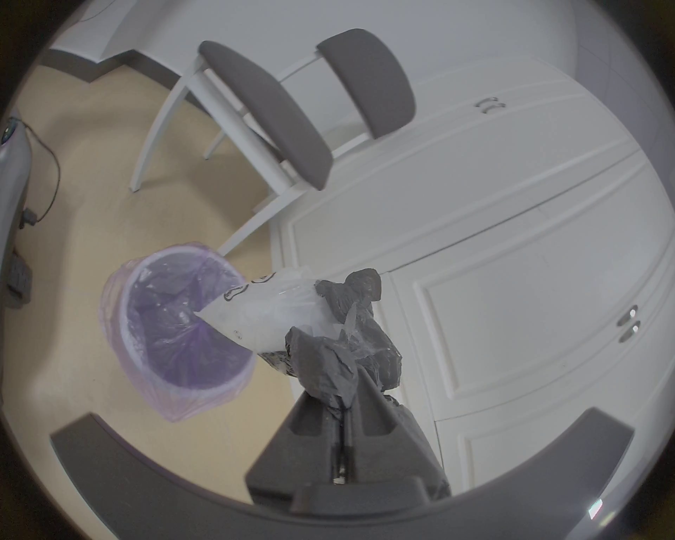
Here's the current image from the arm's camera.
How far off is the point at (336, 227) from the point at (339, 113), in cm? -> 79.7
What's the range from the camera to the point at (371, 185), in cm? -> 56.4
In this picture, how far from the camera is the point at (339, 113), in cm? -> 84.7
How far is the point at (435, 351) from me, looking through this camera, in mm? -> 372
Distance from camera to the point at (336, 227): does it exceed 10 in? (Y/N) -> Y
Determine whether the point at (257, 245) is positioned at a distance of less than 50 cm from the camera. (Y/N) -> N
